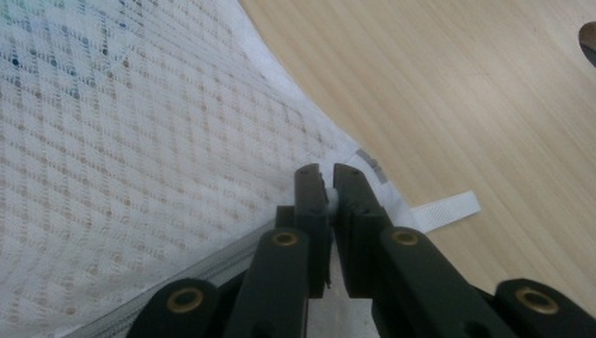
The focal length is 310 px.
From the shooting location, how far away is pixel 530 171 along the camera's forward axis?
155mm

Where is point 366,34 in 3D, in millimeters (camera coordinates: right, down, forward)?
(38, -74, 167)

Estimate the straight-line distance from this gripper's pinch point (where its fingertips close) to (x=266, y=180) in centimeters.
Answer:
3.0

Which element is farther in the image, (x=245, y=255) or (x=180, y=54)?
(x=180, y=54)

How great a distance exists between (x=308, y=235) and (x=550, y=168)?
155 mm

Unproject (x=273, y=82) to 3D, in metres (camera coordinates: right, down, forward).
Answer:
(-0.012, -0.042, 0.148)

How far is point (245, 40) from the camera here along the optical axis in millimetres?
154

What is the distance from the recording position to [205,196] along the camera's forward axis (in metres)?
0.127

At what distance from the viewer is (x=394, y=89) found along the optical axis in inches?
6.23

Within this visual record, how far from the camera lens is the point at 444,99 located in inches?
6.37

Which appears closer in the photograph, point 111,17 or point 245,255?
point 245,255

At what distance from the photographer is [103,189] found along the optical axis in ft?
0.397

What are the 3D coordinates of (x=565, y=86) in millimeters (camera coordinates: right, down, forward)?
(159, -49, 180)

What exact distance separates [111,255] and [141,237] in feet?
0.039

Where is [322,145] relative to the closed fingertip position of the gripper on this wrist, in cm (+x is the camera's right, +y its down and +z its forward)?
(0.2, -1.7, 2.3)

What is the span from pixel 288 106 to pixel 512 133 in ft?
0.394

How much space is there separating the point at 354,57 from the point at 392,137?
48 mm

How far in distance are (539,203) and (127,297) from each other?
0.187m

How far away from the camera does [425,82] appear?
0.163 m

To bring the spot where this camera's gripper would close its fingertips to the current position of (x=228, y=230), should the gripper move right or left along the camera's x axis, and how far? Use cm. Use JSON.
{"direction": "left", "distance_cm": 3.4}

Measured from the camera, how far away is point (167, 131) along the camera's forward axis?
0.132 m

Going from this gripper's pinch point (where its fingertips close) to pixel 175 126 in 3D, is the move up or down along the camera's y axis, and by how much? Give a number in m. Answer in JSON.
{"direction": "up", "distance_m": 0.025}

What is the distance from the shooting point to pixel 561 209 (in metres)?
0.151

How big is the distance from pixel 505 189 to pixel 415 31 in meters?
0.098
